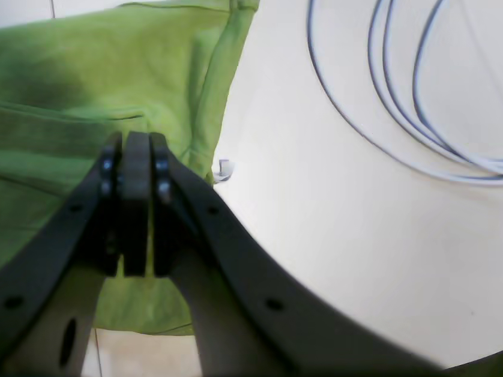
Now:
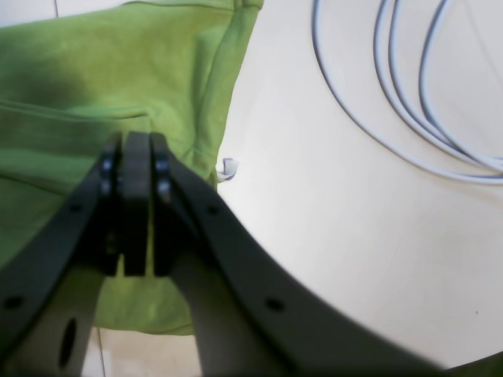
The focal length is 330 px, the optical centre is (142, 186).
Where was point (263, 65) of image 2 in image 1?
[259, 66]
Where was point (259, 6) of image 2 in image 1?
[254, 8]
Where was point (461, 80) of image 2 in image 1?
[456, 81]
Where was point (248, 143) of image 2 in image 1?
[244, 144]
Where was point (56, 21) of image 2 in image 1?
[53, 22]
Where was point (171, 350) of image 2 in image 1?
[168, 350]
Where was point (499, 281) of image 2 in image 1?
[494, 282]
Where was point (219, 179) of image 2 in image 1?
[215, 180]
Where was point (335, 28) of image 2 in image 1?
[331, 30]
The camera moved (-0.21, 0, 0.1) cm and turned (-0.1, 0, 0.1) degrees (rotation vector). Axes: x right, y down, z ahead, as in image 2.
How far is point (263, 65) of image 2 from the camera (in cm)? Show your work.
In image 1: (259, 66)
Lens distortion: small
Corrected for the turn = (259, 66) rotated by (0.1, 0, -0.1) degrees = (259, 65)
Shift in x = 259 - 263 = -4 px, too small to triangulate
Depth ≈ 20.2 cm
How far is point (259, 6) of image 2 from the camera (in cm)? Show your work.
In image 1: (254, 8)
Lens distortion: small
Corrected for the turn = (254, 8) rotated by (0.1, 0, -0.1) degrees = (254, 7)
Shift in x = 254 - 259 = -5 px, too small to triangulate
Depth ≈ 19.2 cm
